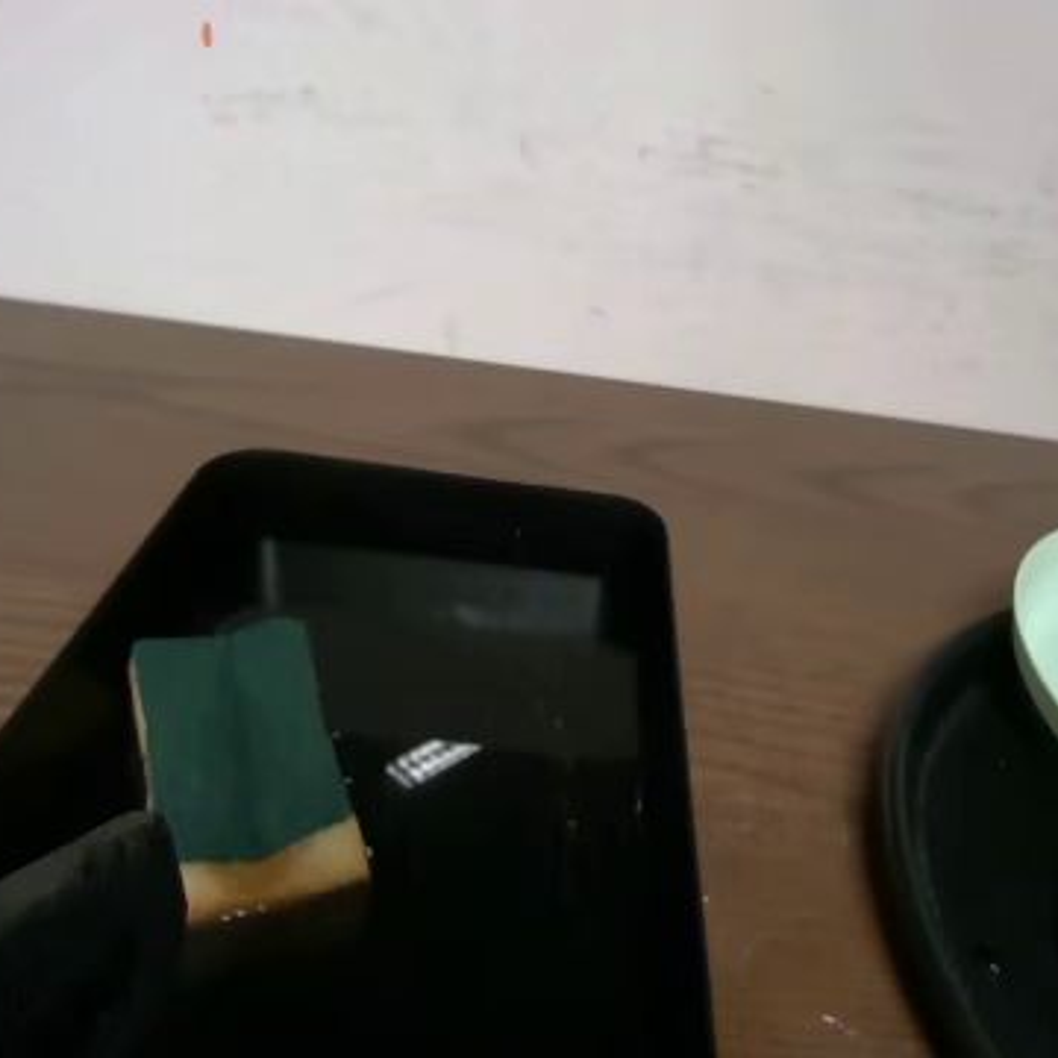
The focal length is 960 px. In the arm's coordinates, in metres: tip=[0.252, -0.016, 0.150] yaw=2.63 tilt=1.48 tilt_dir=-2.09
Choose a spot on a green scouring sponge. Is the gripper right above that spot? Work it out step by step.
Green scouring sponge: pixel (233, 730)
Where the gripper would land: below the image
Error right in the image ≈ -0.092 m
Error up in the image ≈ 0.143 m
Image right, in the arm's axes = (cos(yaw), sin(yaw)) = (cos(2.63), sin(2.63)) = (-0.872, 0.490)
Image up, in the arm's axes = (-sin(yaw), cos(yaw)) = (-0.490, -0.872)
Move = error right × image right + error up × image up = -0.092 × (-0.872, 0.490) + 0.143 × (-0.490, -0.872) = (0.010, -0.170) m
New position = tip + move = (0.252, -0.016) + (0.010, -0.170) = (0.262, -0.186) m
Distance to move = √(0.010² + (-0.170)²) = 0.170 m
Lined up (within 0.02 m)? 0.170 ≥ 0.02, so no
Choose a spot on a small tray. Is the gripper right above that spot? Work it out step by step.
Small tray: pixel (988, 803)
Where the gripper would land: below the image
Error right in the image ≈ 0.158 m
Error up in the image ≈ 0.174 m
Image right, in the arm's axes = (cos(yaw), sin(yaw)) = (cos(2.63), sin(2.63)) = (-0.872, 0.490)
Image up, in the arm's axes = (-sin(yaw), cos(yaw)) = (-0.490, -0.872)
Move = error right × image right + error up × image up = 0.158 × (-0.872, 0.490) + 0.174 × (-0.490, -0.872) = (-0.223, -0.074) m
New position = tip + move = (0.252, -0.016) + (-0.223, -0.074) = (0.029, -0.090) m
Distance to move = √((-0.223)² + (-0.074)²) = 0.235 m
Lined up (within 0.02 m)? 0.235 ≥ 0.02, so no
